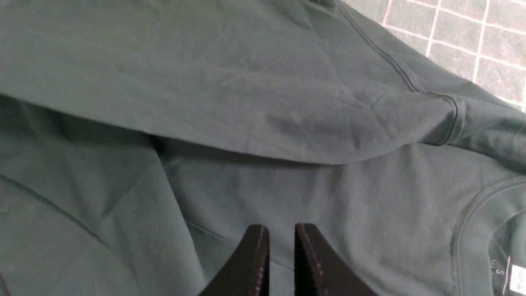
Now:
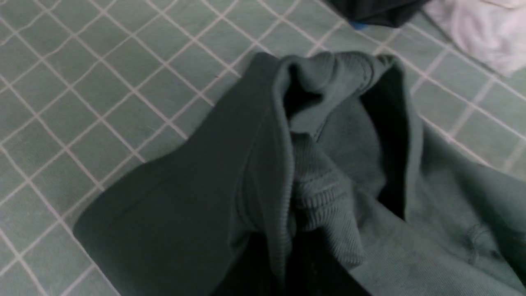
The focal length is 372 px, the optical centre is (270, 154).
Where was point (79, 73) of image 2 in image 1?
out of view
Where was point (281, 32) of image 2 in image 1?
out of view
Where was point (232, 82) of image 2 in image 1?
out of view
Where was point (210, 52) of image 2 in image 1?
out of view
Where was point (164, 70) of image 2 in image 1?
out of view
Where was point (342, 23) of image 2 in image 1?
out of view
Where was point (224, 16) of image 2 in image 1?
out of view
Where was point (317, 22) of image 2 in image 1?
out of view
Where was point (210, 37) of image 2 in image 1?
out of view
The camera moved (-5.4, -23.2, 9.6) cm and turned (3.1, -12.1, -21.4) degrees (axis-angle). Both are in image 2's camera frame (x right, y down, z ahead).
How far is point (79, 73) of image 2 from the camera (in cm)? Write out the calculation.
Match in image 1: out of view, so can't triangulate
Depth by eye ≈ 37.5 cm
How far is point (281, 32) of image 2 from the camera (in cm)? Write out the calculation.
Match in image 1: out of view, so can't triangulate
Depth by eye ≈ 37.0 cm
